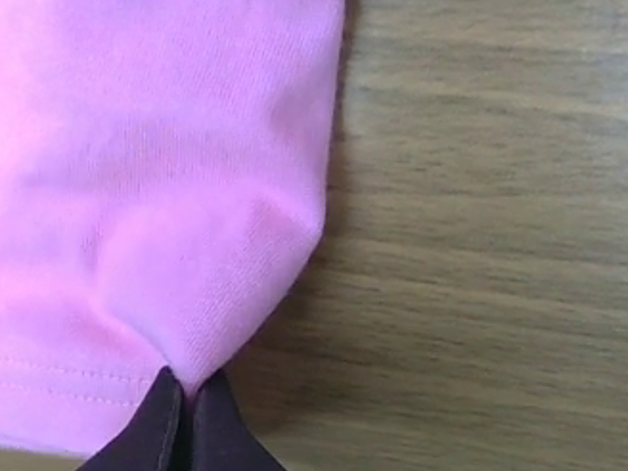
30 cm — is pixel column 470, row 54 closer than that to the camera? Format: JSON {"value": true}
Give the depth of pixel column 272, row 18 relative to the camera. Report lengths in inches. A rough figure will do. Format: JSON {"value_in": 5}
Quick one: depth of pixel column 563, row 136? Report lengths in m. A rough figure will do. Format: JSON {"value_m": 0.13}
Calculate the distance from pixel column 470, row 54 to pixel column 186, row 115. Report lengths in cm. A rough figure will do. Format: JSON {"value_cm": 5}
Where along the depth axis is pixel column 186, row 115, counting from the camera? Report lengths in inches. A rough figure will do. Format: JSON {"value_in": 5}
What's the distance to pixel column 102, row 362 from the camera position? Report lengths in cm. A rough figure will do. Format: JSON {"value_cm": 16}
